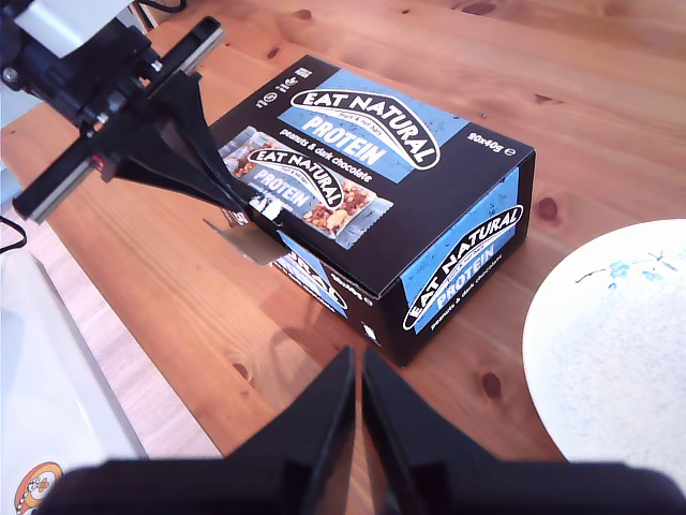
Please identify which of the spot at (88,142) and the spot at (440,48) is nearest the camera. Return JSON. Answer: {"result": "spot at (88,142)"}
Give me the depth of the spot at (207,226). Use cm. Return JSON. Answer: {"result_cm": 46.4}
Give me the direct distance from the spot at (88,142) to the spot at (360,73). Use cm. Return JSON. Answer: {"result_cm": 36.3}
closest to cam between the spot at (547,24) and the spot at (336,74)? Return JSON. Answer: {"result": "spot at (336,74)"}
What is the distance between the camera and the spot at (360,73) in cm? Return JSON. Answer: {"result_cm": 55.7}
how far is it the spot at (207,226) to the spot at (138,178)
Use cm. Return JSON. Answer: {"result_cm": 15.0}
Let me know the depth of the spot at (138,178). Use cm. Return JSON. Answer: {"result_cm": 31.6}
